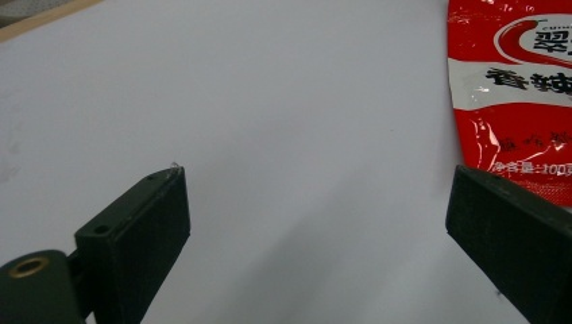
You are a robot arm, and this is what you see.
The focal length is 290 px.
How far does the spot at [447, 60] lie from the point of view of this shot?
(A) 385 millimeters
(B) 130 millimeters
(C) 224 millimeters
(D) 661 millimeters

C

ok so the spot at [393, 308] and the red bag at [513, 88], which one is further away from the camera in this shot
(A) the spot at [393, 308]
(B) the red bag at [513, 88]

B

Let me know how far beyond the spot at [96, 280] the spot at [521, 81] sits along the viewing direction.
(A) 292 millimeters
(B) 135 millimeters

B

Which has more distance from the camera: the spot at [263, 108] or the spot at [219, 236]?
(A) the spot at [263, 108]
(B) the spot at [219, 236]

A

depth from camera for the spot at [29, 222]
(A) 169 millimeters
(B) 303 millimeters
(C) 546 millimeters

A

